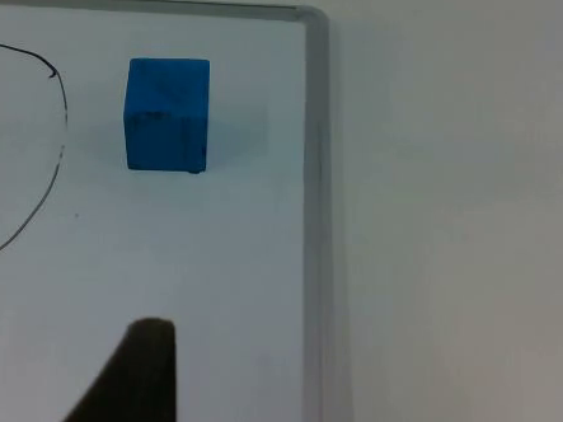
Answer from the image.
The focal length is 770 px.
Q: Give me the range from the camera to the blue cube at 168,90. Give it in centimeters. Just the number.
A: 46
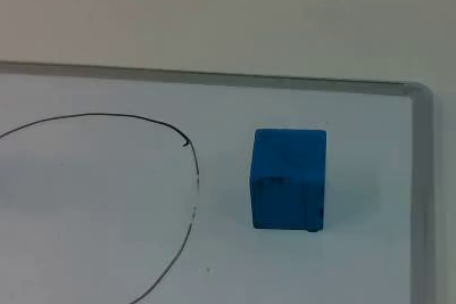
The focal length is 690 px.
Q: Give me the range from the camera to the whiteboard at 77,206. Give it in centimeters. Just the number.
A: 50
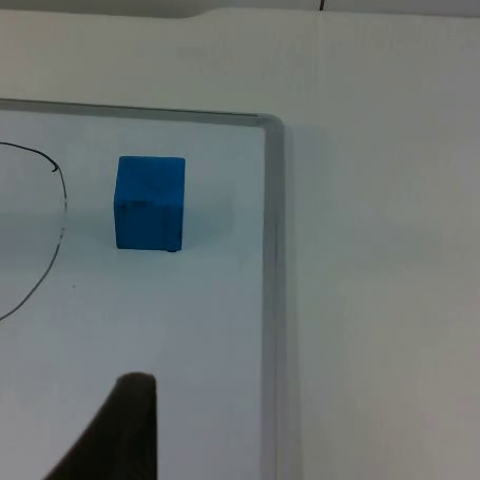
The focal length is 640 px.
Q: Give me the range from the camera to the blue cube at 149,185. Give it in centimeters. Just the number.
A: 46
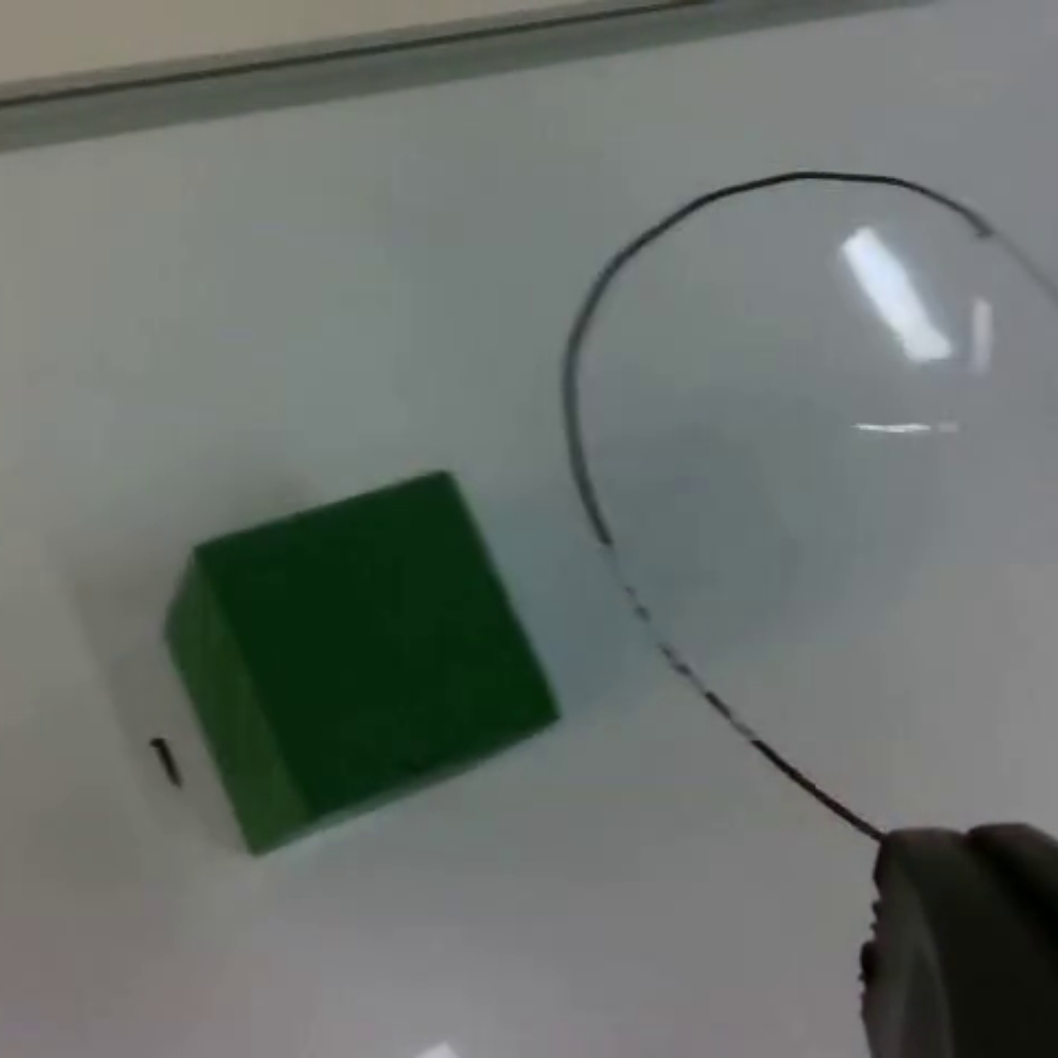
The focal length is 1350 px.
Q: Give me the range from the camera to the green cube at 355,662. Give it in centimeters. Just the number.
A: 23
